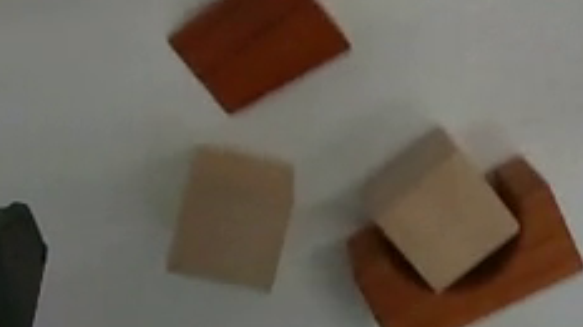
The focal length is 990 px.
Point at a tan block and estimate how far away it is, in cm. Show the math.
Position in the image: (430, 202)
Edge pixels: (395, 157), (479, 260)
Span in pixels = sqrt((479 - 395)**2 + (260 - 157)**2) = 133 px
True span ~ 3.8 cm
Distance = focal length * true span / span in pixels = 990 * 3.8 / 133 = 28.3 cm
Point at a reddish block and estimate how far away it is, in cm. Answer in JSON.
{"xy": [262, 33], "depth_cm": 25.8}
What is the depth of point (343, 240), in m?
0.298
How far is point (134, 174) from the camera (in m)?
0.289
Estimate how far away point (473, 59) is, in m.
0.289
